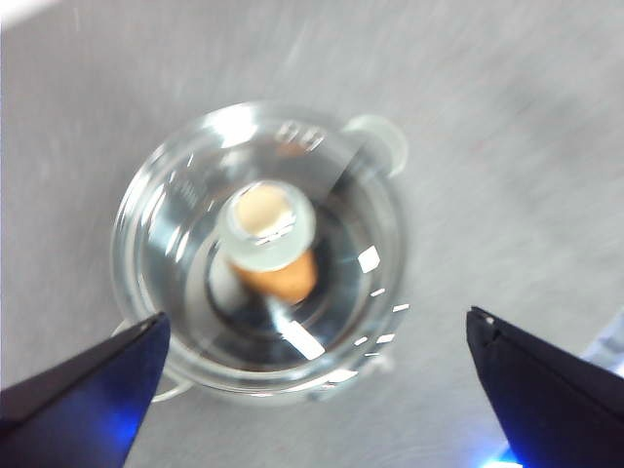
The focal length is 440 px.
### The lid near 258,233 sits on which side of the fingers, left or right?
Relative to the gripper, the lid near 258,233 is on the left.

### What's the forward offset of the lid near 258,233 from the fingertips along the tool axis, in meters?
The gripper's remaining advance to be level with the lid near 258,233 is 0.161 meters.

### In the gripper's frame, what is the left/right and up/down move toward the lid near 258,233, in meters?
To center the lid near 258,233 on the tool axis, the gripper moves 0.040 meters left and 0.031 meters down.

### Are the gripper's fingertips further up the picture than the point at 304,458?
Yes.

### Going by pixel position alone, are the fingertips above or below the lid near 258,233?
The fingertips appear below the lid near 258,233 in the image.

